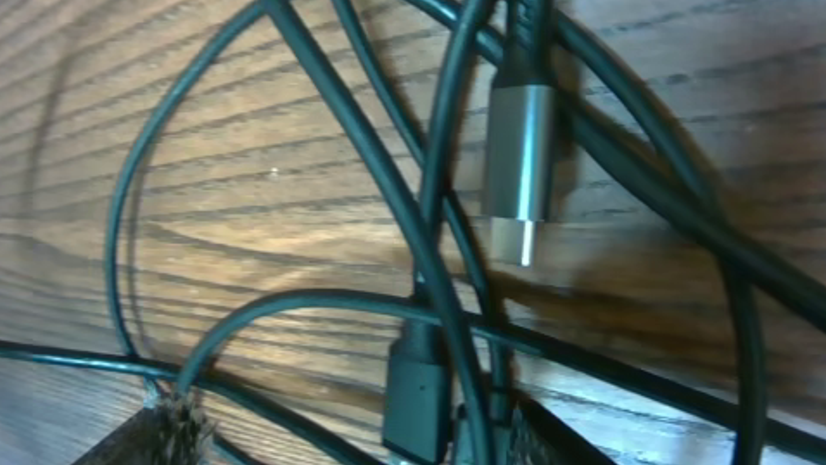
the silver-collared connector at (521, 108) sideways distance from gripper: 2.6 cm to the right.
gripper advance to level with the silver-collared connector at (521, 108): 1.9 cm.
